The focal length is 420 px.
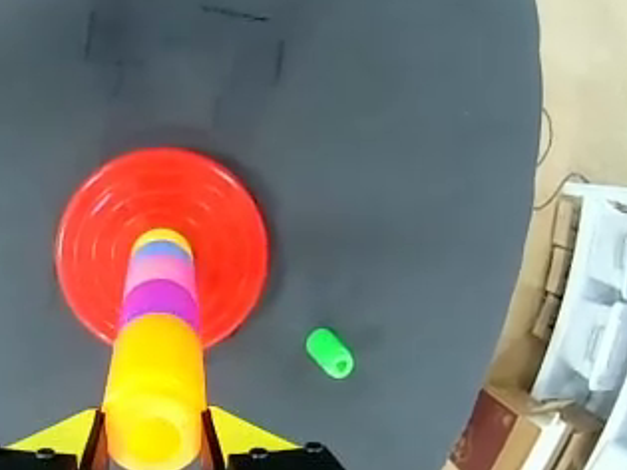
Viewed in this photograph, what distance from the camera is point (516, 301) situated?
146.2 cm

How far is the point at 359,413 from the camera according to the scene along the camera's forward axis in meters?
0.412

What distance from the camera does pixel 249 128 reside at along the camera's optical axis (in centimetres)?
33.8

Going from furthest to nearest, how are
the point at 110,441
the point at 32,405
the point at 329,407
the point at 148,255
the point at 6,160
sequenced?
the point at 329,407 → the point at 32,405 → the point at 6,160 → the point at 148,255 → the point at 110,441

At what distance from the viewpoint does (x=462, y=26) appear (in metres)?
0.389

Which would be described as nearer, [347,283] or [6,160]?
[6,160]

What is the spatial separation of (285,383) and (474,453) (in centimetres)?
134.5

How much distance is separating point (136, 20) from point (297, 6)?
14.0 cm

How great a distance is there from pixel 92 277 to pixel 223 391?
0.531ft

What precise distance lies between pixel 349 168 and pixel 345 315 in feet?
0.434

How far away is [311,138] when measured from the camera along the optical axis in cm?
35.5

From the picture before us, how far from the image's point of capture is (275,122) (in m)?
0.344

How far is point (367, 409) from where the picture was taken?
41.4 cm

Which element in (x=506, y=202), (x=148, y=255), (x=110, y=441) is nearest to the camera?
(x=110, y=441)

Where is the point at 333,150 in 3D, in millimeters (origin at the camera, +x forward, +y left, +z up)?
(363, -20, 72)

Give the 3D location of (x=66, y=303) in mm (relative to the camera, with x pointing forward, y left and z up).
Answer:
(305, 203, -58)

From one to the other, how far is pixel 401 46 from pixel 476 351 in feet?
1.068

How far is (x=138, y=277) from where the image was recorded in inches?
8.06

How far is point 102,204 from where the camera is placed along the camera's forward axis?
28.1 centimetres

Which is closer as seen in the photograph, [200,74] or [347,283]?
[200,74]

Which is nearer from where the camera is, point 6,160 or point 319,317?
point 6,160

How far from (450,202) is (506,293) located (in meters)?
0.137

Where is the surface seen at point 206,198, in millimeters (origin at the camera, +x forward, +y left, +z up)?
(306, 79, 28)
